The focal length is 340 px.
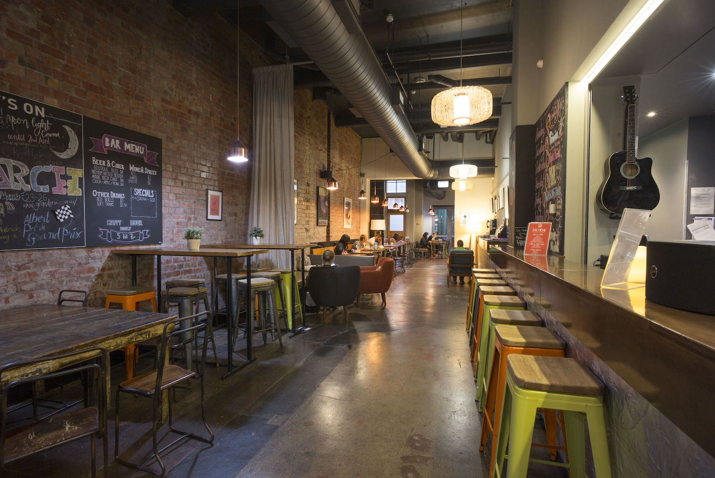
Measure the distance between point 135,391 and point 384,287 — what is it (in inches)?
166

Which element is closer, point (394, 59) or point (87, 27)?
point (87, 27)

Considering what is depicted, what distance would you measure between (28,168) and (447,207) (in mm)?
18029

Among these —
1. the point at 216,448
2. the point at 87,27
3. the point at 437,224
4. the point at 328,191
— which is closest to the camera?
the point at 216,448

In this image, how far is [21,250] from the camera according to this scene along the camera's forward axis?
106 inches

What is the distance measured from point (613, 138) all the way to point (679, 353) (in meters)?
2.98

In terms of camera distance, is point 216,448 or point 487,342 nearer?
point 216,448

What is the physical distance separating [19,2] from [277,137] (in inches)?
120

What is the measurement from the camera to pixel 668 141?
415 centimetres

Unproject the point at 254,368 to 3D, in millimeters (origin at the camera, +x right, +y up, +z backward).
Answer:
(-975, -1231, -3232)

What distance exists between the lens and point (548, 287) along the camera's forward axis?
1.92 m

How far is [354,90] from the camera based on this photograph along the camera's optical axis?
15.4ft

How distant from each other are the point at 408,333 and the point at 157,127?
3.90m

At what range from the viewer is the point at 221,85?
16.4 ft

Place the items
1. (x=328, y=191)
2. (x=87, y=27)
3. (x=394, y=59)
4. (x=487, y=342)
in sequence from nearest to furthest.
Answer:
(x=487, y=342), (x=87, y=27), (x=394, y=59), (x=328, y=191)

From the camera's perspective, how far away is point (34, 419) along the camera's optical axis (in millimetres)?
2332

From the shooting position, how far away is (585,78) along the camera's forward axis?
3086mm

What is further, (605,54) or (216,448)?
(605,54)

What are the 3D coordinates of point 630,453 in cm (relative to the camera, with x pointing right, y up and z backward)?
(99, -78, -124)

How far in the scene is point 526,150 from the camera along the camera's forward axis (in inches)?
179

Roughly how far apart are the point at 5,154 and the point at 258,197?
299 cm

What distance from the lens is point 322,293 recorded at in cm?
471

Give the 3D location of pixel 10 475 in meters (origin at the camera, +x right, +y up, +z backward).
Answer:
(-1.85, -1.26, -1.82)
